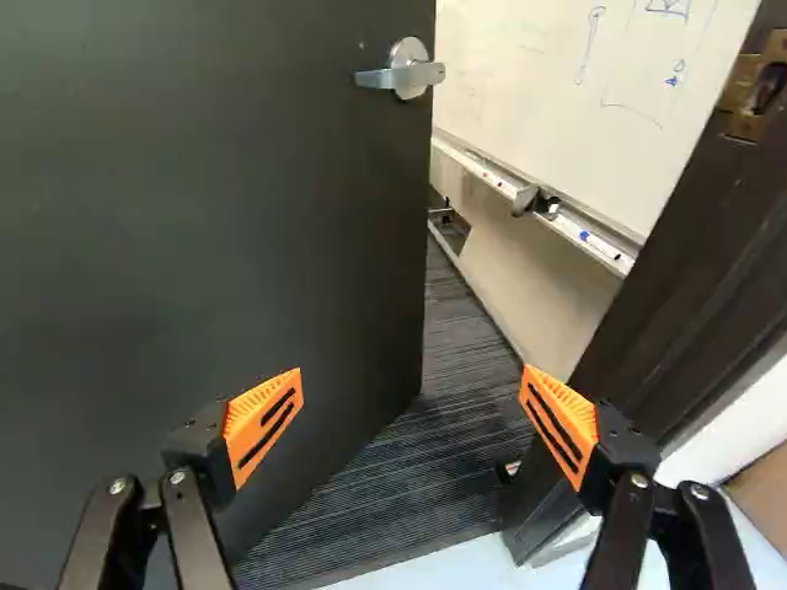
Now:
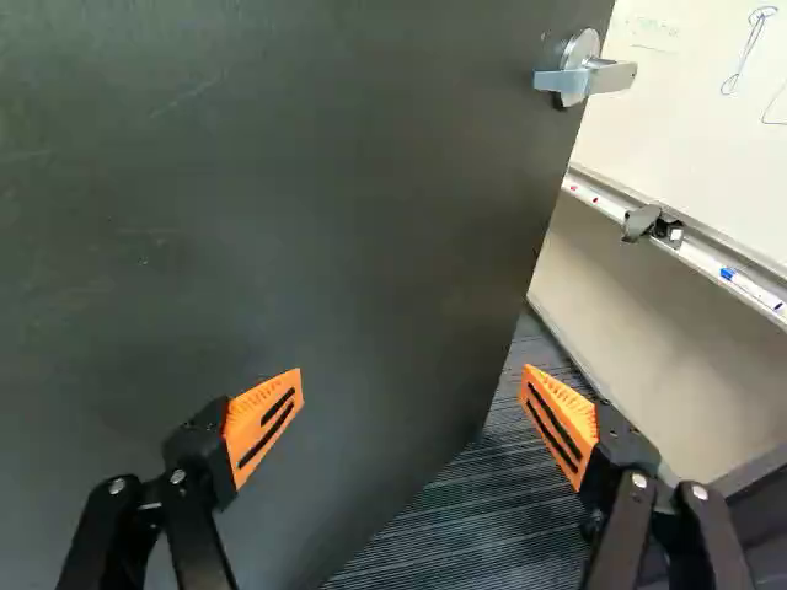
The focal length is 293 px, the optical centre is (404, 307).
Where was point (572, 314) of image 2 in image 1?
[503, 290]
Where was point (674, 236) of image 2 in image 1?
[552, 210]
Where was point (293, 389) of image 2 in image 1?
on the gripper
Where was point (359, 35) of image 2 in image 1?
[187, 56]
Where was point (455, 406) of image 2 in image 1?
[377, 366]
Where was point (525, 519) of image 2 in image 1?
[452, 466]
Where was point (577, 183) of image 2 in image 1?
[488, 171]
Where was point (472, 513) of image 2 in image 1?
[405, 465]
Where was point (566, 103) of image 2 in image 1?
[403, 98]
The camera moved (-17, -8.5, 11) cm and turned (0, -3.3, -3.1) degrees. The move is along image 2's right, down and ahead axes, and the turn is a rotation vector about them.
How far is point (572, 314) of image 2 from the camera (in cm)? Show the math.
Same point in image 1: (503, 290)
Lens distortion: small
Without the rotation = (503, 290) rotated by (0, 3.3, 3.1) degrees = (523, 296)
Shift in x = 523 - 572 = -49 px
Pixels from centre = 523 - 404 = 119 px
Depth = (focal length * move right - pixels from centre * move ahead) / shift = (293 * (-17) - 119 * 11) / (-49) = (-4981 - 1309) / (-49) = -6290 / (-49) = 128.4 cm
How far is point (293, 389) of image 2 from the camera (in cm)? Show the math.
Same point in image 1: it moves with the camera, so can't triangulate
Depth: about 18.3 cm
